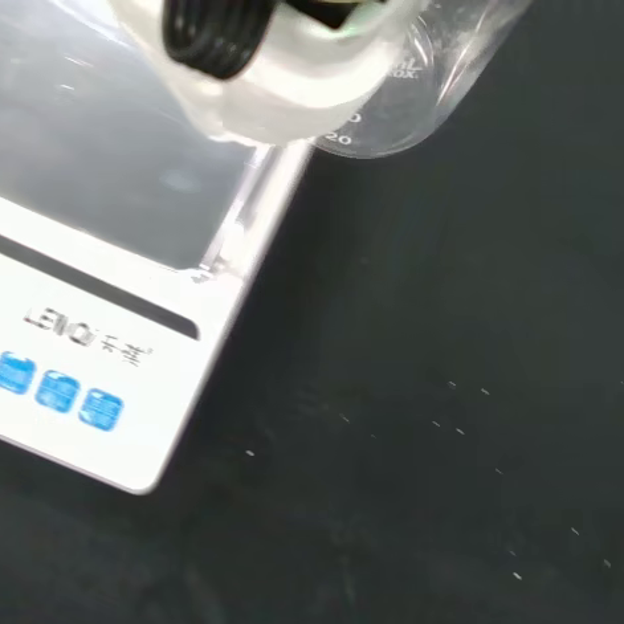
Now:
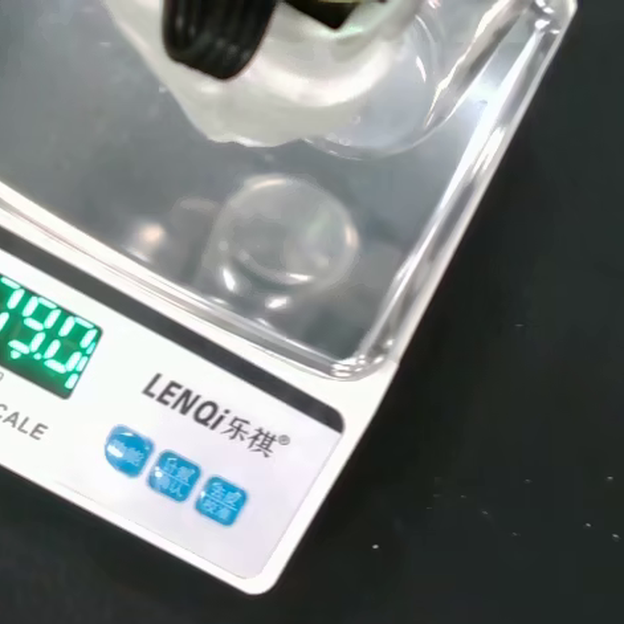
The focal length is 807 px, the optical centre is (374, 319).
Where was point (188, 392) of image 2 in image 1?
[63, 317]
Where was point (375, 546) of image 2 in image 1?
[249, 452]
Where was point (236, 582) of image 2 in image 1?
[121, 482]
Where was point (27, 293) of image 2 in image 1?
out of view
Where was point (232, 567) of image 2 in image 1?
[115, 465]
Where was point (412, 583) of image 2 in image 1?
[282, 480]
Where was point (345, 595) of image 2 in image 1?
[222, 493]
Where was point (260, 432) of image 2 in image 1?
[128, 346]
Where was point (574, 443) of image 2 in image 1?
[416, 356]
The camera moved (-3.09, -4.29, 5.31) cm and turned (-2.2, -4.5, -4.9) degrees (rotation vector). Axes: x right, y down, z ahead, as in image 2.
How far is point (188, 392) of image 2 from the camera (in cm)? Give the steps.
In image 1: (63, 317)
Lens distortion: small
Without the rotation = (63, 317) rotated by (2.2, 4.5, 4.9) degrees = (136, 263)
Shift in y = 263 - 392 = -129 px
Pixels from centre = 263 - 319 = -56 px
Depth = (focal length * move down - pixels from centre * move ahead) / shift = (807 * (-4.29) - (-56) * 5.31) / (-129) = (-3462.03 - (-297.36)) / (-129) = -3164.67 / (-129) = 24.5 cm
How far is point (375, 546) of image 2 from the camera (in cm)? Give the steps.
In image 1: (249, 452)
Lens distortion: small
Without the rotation = (249, 452) rotated by (2.2, 4.5, 4.9) degrees = (304, 411)
Shift in y = 411 - 546 = -135 px
Pixels from centre = 411 - 319 = 92 px
Depth = (focal length * move down - pixels from centre * move ahead) / shift = (807 * (-4.29) - 92 * 5.31) / (-135) = (-3462.03 - 488.52) / (-135) = -3950.55 / (-135) = 29.3 cm
